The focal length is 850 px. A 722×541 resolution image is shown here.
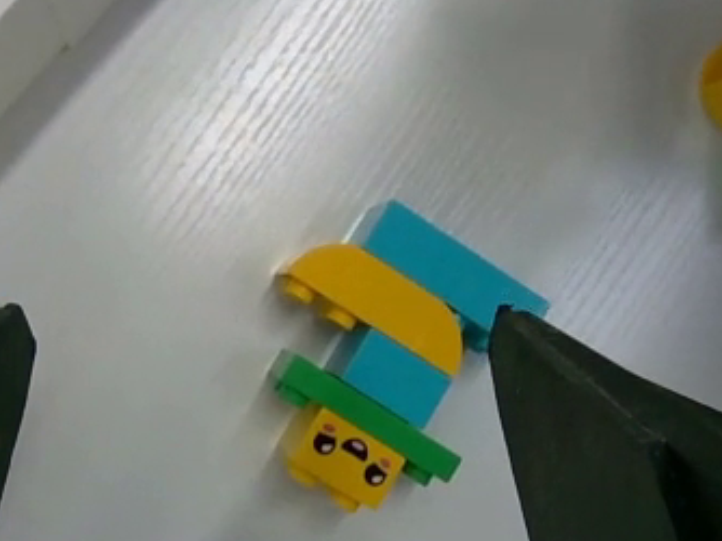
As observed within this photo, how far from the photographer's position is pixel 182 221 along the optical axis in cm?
28.6

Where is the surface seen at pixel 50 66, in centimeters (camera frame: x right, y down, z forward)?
(-10.5, -6.9, 27.6)

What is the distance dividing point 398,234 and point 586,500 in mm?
171

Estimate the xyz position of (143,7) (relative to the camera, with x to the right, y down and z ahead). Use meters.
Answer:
(-0.075, -0.091, 0.284)

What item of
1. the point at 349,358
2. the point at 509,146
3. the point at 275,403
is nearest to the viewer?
the point at 349,358

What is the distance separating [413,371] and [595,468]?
0.168m

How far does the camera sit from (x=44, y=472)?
0.274 meters

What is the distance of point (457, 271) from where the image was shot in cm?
27.6

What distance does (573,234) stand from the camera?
0.318 m

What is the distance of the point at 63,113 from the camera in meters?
0.278

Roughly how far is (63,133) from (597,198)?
7.61 inches

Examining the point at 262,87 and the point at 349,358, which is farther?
the point at 262,87

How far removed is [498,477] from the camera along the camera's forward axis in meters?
0.308

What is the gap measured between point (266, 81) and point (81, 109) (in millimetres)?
65

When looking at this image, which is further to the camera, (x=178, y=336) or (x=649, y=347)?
(x=649, y=347)

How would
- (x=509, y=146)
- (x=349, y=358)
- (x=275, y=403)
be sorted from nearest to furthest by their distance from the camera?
(x=349, y=358), (x=275, y=403), (x=509, y=146)

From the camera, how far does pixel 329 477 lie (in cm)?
26.5

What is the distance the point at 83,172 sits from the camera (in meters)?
0.279

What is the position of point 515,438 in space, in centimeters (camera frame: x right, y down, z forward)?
(2.4, 2.6, 13.8)

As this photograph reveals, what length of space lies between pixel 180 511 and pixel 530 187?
16.8cm

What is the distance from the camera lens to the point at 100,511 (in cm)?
27.8

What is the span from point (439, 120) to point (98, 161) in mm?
122
